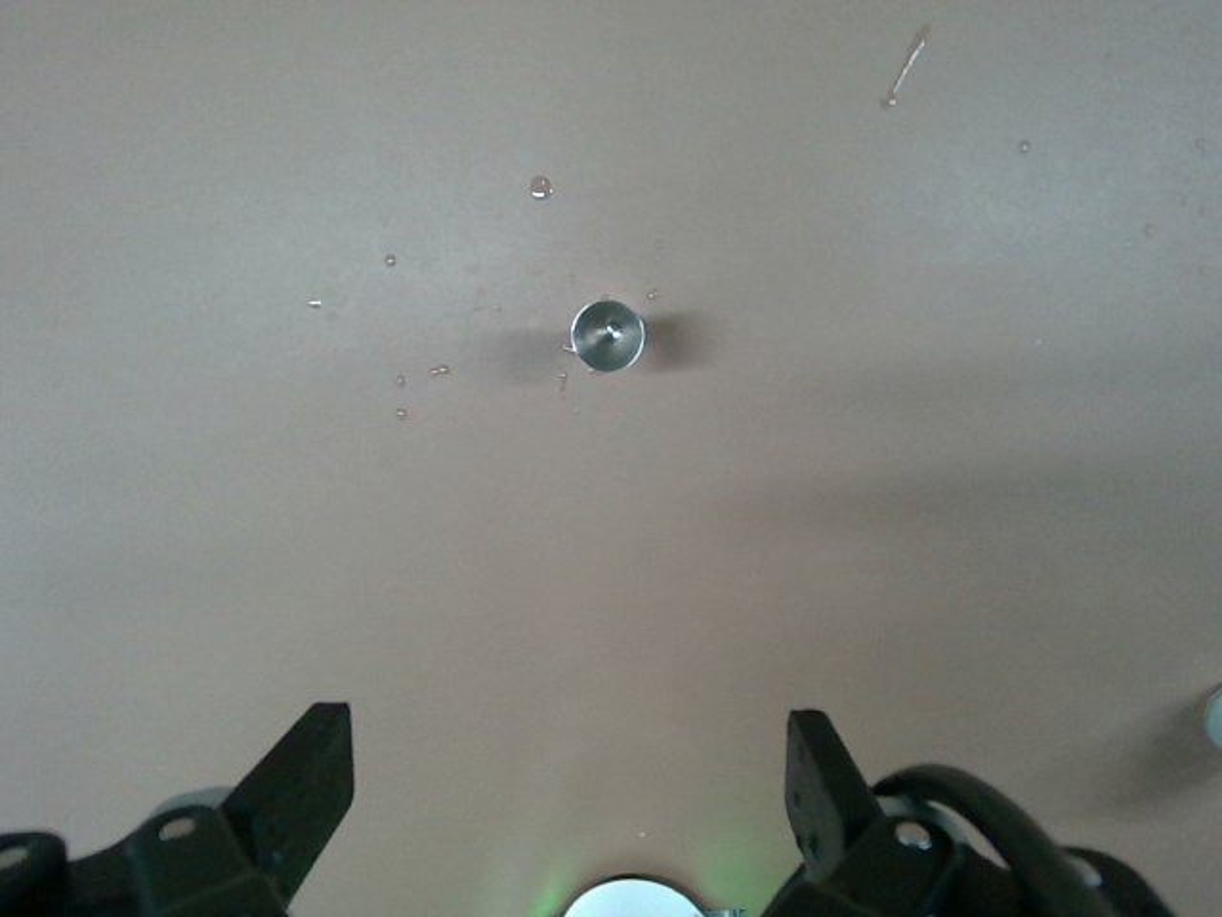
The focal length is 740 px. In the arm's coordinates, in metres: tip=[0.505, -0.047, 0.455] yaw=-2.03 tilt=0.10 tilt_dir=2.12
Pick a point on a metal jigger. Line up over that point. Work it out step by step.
Metal jigger: at (608, 333)
Going straight down, the gripper lands at: (635, 443)
Error right in the picture ≈ -0.014 m
Error up in the picture ≈ 0.090 m
Picture right, in the arm's axes = (cos(yaw), sin(yaw)) = (cos(-2.03), sin(-2.03)) = (-0.443, -0.896)
Picture up, in the arm's axes = (-sin(yaw), cos(yaw)) = (0.896, -0.443)
Move = error right × picture right + error up × picture up = -0.014 × (-0.443, -0.896) + 0.090 × (0.896, -0.443) = (0.087, -0.027) m
Goal = tip + move = (0.505, -0.047) + (0.087, -0.027) = (0.592, -0.074) m
Distance to move = √(0.087² + (-0.027)²) = 0.091 m
Lined up before the move (within 0.02 m)? 0.091 ≥ 0.02, so no
